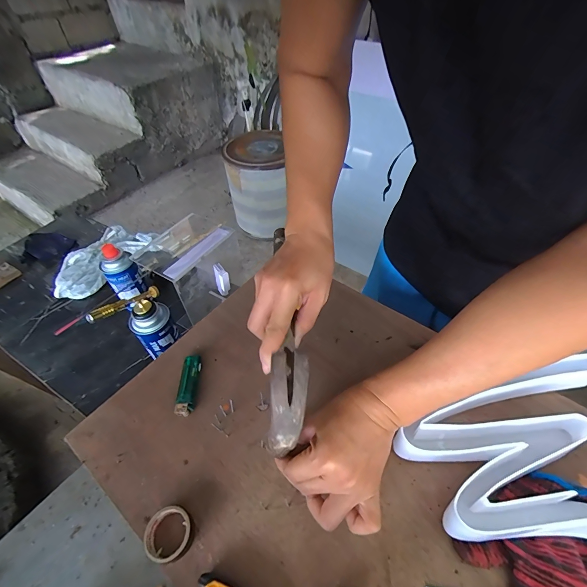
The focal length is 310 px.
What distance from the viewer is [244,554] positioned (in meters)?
0.307

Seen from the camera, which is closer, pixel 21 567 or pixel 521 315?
pixel 521 315

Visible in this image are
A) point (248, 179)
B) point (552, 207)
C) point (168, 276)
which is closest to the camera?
point (552, 207)

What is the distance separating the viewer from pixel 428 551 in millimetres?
306

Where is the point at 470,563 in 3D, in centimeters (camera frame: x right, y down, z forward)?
(16.6, 25.3, 29.4)

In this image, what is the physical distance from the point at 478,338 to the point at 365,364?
0.183 metres

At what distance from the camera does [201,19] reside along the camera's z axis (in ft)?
6.964

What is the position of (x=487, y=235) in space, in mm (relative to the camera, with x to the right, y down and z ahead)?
(236, -70, 382)

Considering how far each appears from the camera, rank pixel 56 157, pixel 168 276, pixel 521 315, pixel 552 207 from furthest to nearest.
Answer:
pixel 56 157, pixel 168 276, pixel 521 315, pixel 552 207

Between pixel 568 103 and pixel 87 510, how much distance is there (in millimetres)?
556

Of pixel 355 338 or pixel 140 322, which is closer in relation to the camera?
pixel 355 338

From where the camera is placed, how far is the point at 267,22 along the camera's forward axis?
1.884 metres

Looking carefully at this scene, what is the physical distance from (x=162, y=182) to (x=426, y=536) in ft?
8.059

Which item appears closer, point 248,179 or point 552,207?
point 552,207

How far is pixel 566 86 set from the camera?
0.609 feet

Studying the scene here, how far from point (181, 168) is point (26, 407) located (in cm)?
182.2

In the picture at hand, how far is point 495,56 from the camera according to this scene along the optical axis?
8.12 inches

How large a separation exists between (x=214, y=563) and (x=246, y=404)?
0.519 ft

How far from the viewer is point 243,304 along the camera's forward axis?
1.648 feet

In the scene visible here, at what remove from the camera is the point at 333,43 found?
33.3 cm

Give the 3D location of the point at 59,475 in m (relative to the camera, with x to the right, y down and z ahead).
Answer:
(-0.761, 0.593, 1.019)

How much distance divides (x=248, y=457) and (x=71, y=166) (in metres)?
2.518

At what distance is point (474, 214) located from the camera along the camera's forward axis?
35.7cm
